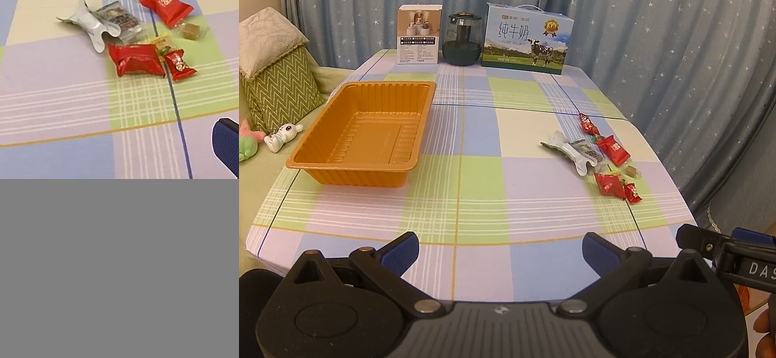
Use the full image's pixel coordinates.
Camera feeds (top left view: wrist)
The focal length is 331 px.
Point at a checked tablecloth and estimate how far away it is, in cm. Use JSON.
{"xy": [54, 90], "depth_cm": 39.9}
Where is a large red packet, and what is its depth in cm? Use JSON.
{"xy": [135, 60], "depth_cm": 38.4}
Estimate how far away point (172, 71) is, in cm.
39.4
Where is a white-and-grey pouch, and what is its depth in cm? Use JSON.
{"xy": [102, 24], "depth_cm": 44.7}
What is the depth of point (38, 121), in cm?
36.4
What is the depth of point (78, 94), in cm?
39.0
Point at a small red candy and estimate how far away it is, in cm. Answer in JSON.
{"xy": [180, 66], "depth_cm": 38.3}
